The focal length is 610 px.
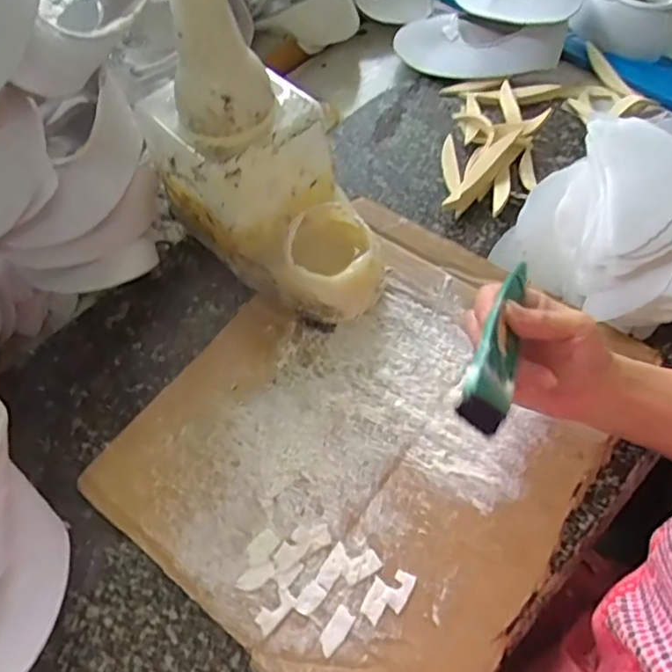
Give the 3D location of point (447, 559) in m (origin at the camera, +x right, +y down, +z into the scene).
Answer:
(0.069, 0.138, 0.384)

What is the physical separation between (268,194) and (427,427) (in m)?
0.200

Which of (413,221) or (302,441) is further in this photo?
(413,221)

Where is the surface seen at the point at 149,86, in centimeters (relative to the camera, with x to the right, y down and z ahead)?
(-19.2, -25.6, 60.5)

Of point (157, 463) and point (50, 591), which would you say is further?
point (157, 463)

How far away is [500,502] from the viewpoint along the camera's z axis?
15.74 inches

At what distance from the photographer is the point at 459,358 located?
44.8 cm

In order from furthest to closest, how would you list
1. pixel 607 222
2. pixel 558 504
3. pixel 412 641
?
1. pixel 607 222
2. pixel 558 504
3. pixel 412 641

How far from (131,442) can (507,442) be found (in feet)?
0.855

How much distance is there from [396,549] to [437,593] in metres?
0.034

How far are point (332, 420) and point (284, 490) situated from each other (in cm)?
5.8

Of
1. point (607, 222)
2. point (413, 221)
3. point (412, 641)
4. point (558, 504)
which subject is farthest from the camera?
point (413, 221)

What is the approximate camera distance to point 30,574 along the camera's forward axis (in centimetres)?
36.5

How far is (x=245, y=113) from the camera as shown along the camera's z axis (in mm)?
405

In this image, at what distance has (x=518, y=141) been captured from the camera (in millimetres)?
541

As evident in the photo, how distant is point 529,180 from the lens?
526 millimetres

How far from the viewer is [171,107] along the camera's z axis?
432mm

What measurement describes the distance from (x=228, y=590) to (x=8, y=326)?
0.276 m

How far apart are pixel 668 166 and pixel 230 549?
418 millimetres

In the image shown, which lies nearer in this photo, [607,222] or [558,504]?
[558,504]

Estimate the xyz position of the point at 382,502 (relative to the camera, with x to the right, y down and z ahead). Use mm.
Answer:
(30, 108, 400)

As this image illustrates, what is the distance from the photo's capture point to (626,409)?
37.7 centimetres

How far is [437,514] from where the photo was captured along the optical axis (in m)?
0.396
